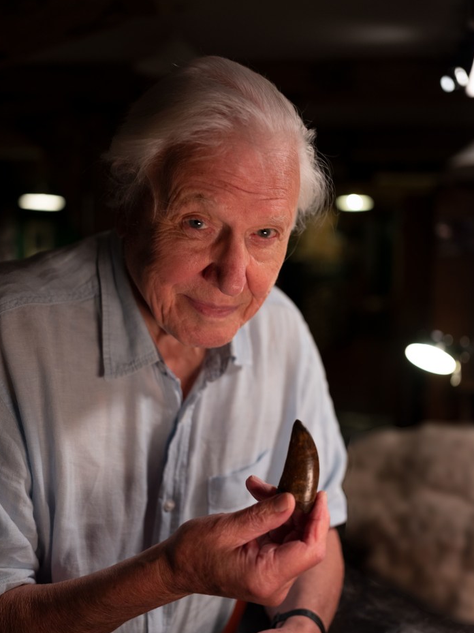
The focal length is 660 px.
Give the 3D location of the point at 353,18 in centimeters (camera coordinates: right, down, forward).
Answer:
(71, -182, 402)

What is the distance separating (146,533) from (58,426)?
30cm

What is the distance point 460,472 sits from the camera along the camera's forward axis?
2079mm

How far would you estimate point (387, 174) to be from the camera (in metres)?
8.53

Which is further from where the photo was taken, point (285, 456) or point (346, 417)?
point (346, 417)

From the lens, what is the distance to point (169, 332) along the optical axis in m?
1.19

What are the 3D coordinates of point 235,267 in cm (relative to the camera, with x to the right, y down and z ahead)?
(0, -8, 106)

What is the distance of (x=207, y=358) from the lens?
1.37m

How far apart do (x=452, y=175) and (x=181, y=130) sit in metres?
4.18

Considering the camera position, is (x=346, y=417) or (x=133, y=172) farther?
(x=346, y=417)

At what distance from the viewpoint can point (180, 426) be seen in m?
1.29

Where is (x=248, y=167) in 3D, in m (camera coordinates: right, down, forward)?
(0.02, -0.23, 1.02)

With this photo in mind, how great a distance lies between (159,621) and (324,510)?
50cm

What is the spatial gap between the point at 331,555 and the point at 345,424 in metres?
6.01

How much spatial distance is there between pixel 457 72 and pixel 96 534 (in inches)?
84.5

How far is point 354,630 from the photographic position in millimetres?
1391

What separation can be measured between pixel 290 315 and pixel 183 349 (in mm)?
304

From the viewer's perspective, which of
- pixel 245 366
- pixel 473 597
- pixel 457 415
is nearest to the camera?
pixel 245 366

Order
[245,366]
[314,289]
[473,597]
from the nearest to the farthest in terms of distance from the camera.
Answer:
[245,366] → [473,597] → [314,289]

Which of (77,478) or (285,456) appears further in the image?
(285,456)

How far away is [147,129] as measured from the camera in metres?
1.06

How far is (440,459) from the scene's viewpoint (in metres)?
2.18

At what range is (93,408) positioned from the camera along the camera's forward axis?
3.99 feet
